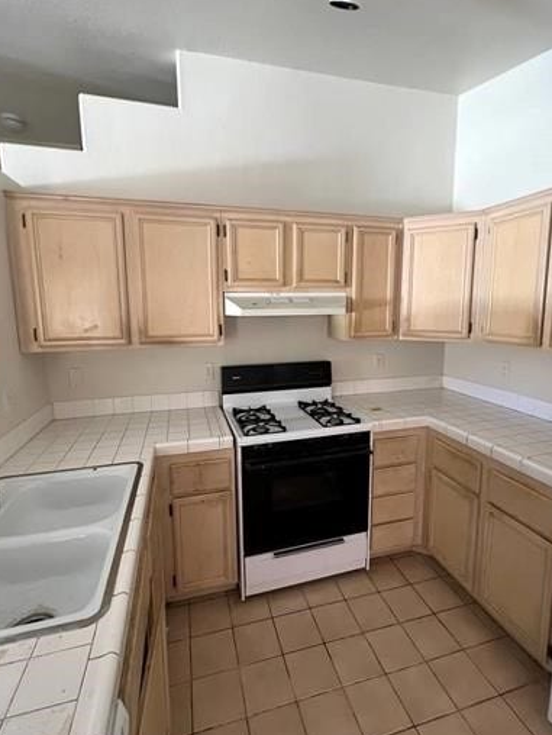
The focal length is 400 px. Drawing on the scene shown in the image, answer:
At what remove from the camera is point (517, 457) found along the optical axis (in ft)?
5.87

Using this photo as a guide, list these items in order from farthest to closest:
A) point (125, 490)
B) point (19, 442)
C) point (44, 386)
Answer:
point (44, 386)
point (19, 442)
point (125, 490)

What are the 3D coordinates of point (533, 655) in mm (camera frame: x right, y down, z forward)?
(1141, 1270, 1754)

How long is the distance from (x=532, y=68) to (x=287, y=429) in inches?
96.9

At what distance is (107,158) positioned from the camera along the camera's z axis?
220 cm

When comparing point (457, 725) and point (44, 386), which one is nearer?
point (457, 725)

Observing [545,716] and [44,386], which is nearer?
[545,716]

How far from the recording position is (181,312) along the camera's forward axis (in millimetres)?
2169

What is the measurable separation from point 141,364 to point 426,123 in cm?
250

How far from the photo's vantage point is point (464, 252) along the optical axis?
2.25 m

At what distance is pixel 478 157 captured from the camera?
2.57 m

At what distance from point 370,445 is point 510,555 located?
824mm

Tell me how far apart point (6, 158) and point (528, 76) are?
2914 millimetres

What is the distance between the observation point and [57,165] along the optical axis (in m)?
2.14

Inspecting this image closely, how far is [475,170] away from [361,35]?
1.17 m

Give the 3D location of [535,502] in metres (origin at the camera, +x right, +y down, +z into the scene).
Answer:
(1.13, 0.59, 1.71)

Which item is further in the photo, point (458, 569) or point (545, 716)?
point (458, 569)

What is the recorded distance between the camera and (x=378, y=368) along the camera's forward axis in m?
2.91

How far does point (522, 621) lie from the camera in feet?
5.87

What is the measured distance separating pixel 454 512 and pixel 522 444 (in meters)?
0.57

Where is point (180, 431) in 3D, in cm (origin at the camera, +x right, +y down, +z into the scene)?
(-51, 34, 215)

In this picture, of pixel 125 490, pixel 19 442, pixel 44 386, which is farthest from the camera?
pixel 44 386

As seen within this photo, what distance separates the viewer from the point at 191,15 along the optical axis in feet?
5.97
